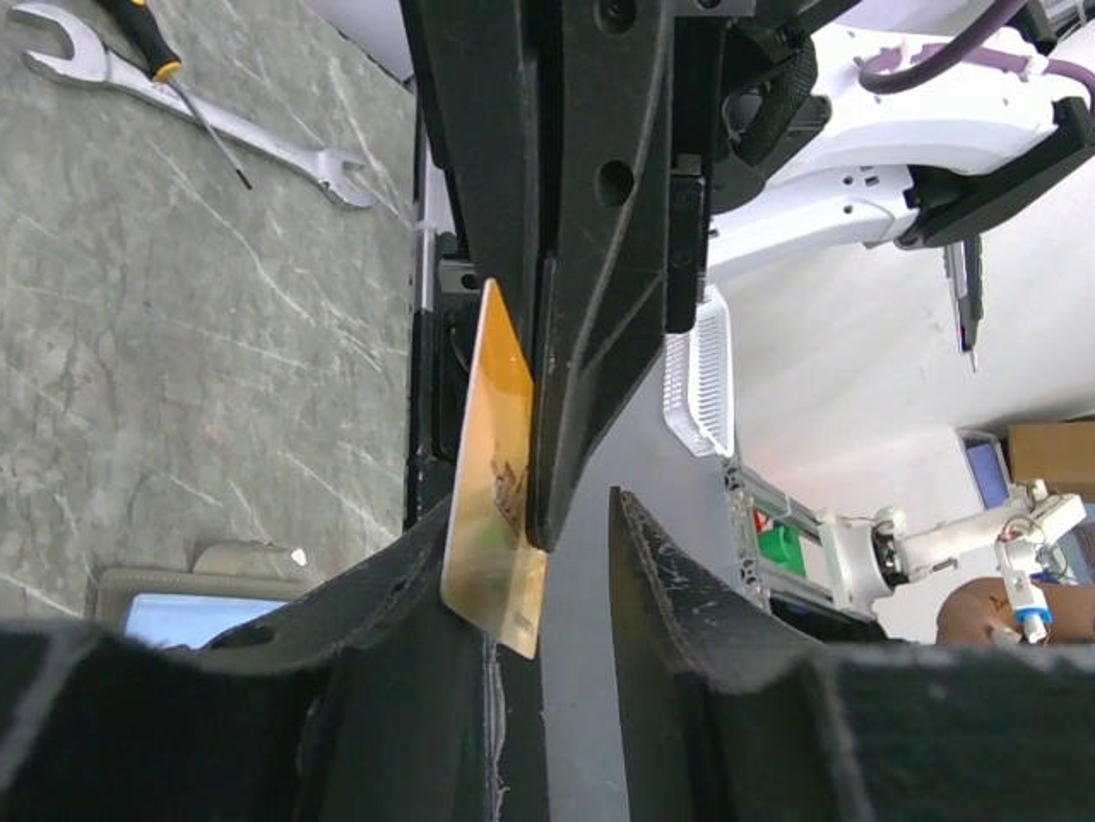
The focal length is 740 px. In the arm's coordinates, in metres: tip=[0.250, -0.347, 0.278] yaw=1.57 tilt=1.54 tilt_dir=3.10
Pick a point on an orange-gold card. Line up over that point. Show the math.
Orange-gold card: pixel (495, 565)
Going straight down, the gripper lands at: (516, 514)
Error right in the picture ≈ -0.007 m
Error up in the picture ≈ -0.015 m
Picture right, in the arm's axes = (cos(yaw), sin(yaw)) = (cos(1.57), sin(1.57)) = (0.001, 1.000)
Picture up, in the arm's axes = (-sin(yaw), cos(yaw)) = (-1.000, 0.001)
Move = error right · picture right + error up · picture up = -0.007 · (0.001, 1.000) + (-0.015) · (-1.000, 0.001) = (0.015, -0.007) m
New position = tip + move = (0.250, -0.347) + (0.015, -0.007) = (0.265, -0.354) m
Length of the move = √(0.015² + (-0.007)²) = 0.017 m
Already lined up (within 0.02 m)? 0.017 < 0.02, so yes
